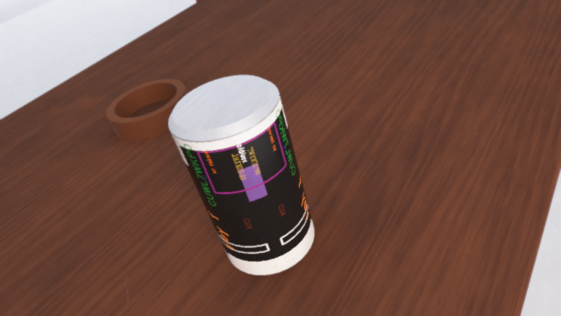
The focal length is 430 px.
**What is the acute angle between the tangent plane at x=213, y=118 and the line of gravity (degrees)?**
~90°

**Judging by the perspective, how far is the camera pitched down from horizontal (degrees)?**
~36°

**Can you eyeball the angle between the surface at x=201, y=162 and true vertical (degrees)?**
~0°

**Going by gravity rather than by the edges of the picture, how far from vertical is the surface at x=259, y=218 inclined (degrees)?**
~0°

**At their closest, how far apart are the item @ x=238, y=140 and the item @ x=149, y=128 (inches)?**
~7.5 in

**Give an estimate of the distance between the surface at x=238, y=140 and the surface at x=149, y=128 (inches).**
~11.0 in

